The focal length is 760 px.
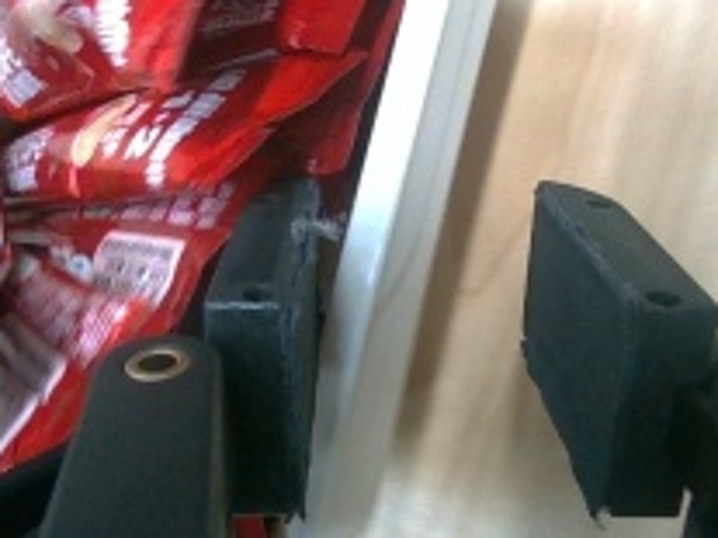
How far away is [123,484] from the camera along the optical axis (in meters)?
0.06

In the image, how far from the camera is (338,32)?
0.314 ft

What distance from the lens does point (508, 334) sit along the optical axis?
14.8cm

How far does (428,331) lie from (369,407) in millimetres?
56

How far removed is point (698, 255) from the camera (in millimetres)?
130

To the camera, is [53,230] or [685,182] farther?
[685,182]

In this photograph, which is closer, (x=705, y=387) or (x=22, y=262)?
(x=705, y=387)

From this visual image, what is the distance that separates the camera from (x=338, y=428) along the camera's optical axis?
0.322 ft

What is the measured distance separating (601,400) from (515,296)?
68 mm

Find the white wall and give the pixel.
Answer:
(411,175)

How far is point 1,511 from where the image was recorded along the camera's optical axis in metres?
0.07

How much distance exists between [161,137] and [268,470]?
43 millimetres

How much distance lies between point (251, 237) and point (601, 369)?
0.04 m

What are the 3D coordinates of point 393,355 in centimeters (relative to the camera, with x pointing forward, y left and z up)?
(10.8, -0.5, -1.2)

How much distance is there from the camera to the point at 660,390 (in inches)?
2.98

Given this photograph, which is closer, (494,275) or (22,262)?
(22,262)

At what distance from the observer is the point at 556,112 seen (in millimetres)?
148

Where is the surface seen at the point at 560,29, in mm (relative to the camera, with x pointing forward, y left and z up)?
(150, -41, 49)
